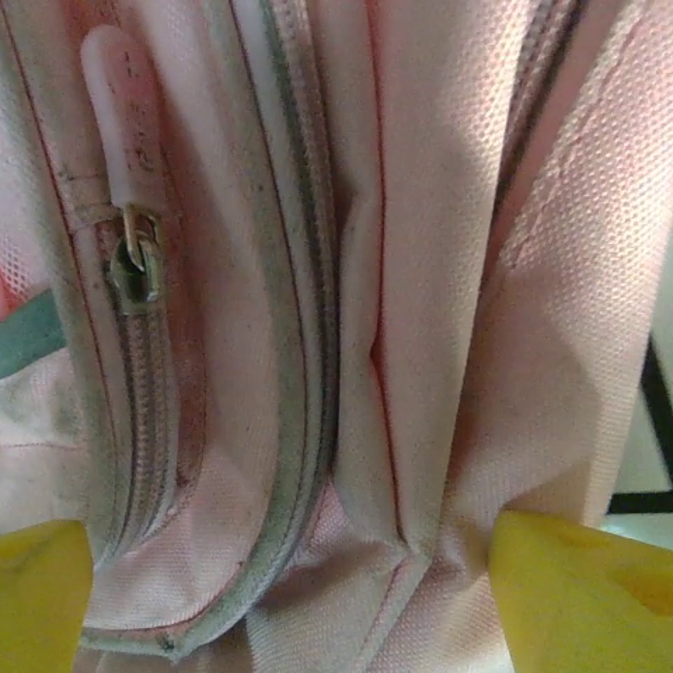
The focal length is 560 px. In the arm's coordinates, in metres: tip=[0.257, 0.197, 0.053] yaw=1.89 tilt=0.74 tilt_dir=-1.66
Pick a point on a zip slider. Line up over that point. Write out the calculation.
Zip slider: at (136, 268)
Where the gripper would land: (347, 505)
Gap right in the image ≈ -0.029 m
Gap up in the image ≈ 0.045 m
Image right, in the arm's axes = (cos(yaw), sin(yaw)) = (cos(1.89), sin(1.89)) = (-0.314, 0.949)
Image up, in the arm's axes = (-sin(yaw), cos(yaw)) = (-0.949, -0.314)
Move = gap right * image right + gap up * image up = -0.029 * (-0.314, 0.949) + 0.045 * (-0.949, -0.314) = (-0.034, -0.042) m
Target = tip + move = (0.257, 0.197) + (-0.034, -0.042) = (0.223, 0.155) m
Distance to move = sqrt((-0.034)^2 + (-0.042)^2) = 0.054 m
Lined up to begin with (within 0.02 m)? 0.054 >= 0.02, so no
